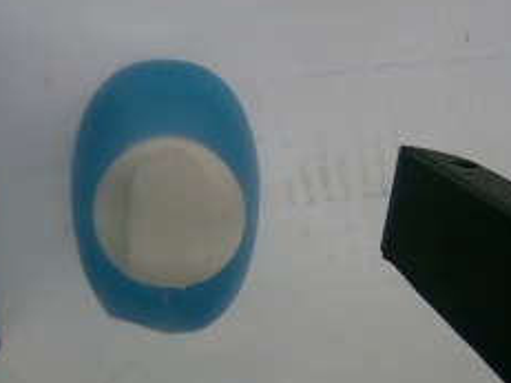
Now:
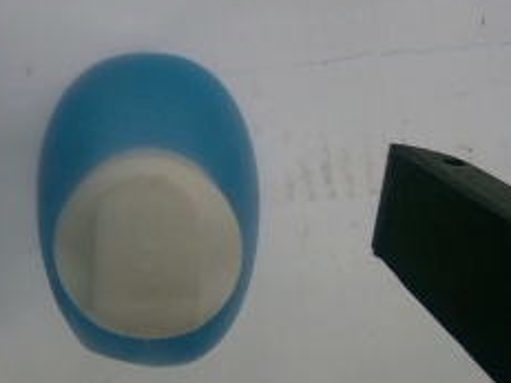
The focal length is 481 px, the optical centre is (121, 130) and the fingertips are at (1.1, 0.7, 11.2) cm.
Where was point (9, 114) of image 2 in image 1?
[31, 120]
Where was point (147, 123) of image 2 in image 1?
[164, 111]
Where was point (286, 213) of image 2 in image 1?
[286, 215]
